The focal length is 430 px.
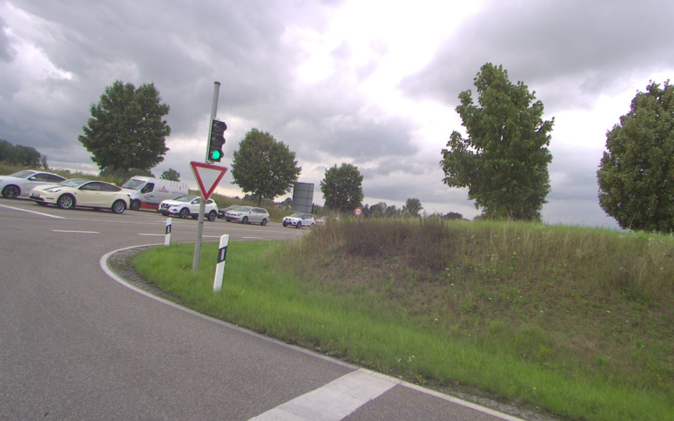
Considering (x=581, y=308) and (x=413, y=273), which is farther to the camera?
(x=413, y=273)

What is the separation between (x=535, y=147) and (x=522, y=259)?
23.9ft

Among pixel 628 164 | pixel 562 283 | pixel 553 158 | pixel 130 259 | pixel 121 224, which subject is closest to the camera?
pixel 562 283

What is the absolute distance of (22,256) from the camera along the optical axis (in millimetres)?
8741

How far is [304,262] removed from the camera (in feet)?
35.5

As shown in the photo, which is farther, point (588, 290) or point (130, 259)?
point (130, 259)

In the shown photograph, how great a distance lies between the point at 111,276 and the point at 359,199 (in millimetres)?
65571

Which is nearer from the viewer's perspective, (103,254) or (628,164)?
(103,254)

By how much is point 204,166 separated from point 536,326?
6.87 meters

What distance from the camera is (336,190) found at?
72.6 m

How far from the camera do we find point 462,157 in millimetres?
14789

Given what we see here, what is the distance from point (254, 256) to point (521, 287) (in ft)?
26.2

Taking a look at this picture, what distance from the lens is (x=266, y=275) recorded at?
9.82 metres

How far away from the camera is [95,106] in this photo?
137ft

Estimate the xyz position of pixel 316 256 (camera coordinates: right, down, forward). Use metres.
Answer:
(-0.52, 1.15, 11.15)

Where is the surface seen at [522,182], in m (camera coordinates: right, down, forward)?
(6.87, -1.01, 15.46)

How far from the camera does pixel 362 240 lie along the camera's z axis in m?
10.4

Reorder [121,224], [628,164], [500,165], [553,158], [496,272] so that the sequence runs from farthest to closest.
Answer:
1. [628,164]
2. [121,224]
3. [553,158]
4. [500,165]
5. [496,272]

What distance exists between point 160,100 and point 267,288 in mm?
39858

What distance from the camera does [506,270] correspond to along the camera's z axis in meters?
8.10

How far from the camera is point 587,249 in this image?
787cm

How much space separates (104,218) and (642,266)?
19.8m

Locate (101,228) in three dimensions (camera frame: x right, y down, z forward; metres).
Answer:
(-8.25, 0.62, 15.83)
